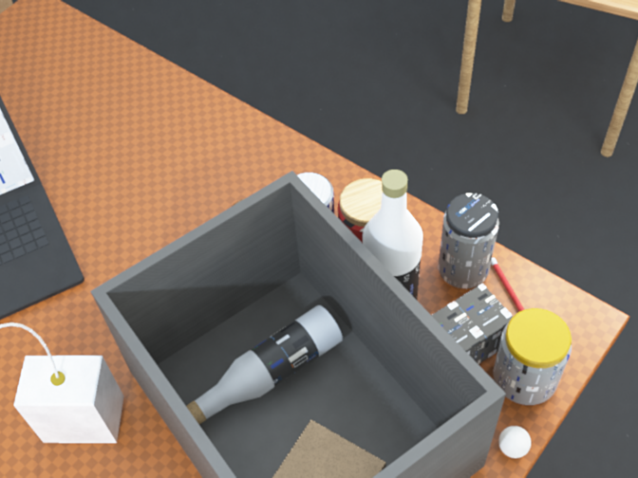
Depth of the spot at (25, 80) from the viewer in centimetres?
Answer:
158.6 centimeters
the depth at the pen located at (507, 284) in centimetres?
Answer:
128.3 centimeters
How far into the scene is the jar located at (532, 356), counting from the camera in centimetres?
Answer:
109.3 centimeters
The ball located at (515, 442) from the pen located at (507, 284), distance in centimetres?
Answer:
25.5 centimeters
